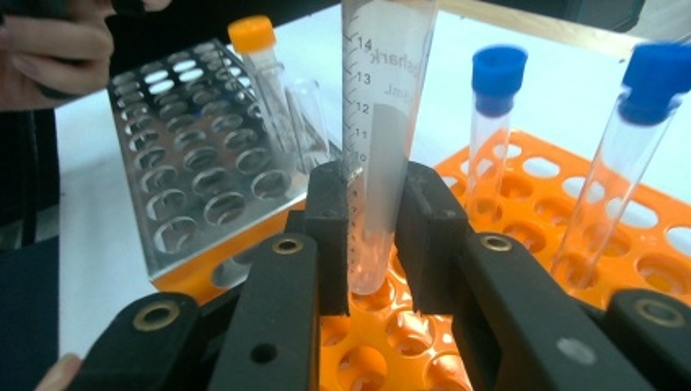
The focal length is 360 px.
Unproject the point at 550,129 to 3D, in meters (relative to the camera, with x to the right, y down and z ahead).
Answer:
(0.162, -0.052, 0.278)

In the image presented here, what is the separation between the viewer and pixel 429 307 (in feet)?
0.276

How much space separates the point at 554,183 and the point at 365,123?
0.463 feet

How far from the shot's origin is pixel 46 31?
19.7cm

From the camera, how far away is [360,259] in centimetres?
10.2

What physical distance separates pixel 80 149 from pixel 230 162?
0.278m

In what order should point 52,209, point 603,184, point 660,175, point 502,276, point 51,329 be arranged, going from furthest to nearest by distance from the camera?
point 52,209
point 51,329
point 660,175
point 603,184
point 502,276

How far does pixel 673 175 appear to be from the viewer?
0.749 ft

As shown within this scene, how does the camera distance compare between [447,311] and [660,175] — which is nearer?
[447,311]

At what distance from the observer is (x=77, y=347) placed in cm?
20.2

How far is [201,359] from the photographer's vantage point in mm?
60

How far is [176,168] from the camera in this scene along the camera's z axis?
18.6 centimetres

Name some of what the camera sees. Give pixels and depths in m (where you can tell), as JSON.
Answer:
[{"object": "clear orange-capped tube", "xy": [383, 82]}, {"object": "orange rack", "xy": [522, 212], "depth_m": 0.164}]

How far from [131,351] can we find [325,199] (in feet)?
0.154

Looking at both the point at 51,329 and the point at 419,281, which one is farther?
the point at 51,329

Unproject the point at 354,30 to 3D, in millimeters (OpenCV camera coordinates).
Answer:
(2, -30, 64)

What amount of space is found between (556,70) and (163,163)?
0.352 meters

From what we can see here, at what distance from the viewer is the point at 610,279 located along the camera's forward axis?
0.444ft
